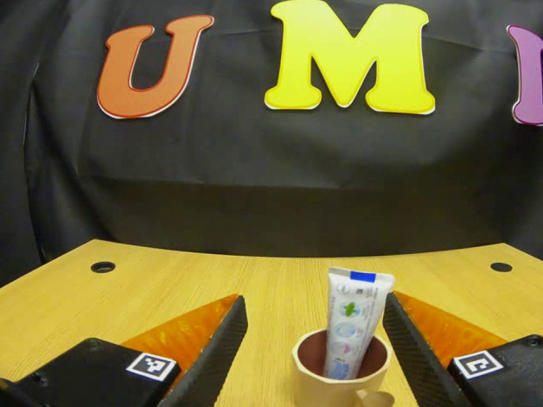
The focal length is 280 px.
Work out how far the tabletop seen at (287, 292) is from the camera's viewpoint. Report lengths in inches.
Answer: 16.5
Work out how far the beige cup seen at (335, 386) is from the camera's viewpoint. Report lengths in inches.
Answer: 5.9
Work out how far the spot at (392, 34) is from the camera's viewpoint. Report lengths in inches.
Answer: 17.3
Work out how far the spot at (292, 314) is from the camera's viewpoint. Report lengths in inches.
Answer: 13.9
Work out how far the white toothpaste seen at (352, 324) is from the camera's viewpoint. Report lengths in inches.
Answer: 7.0
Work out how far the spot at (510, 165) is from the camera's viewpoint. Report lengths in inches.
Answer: 18.2
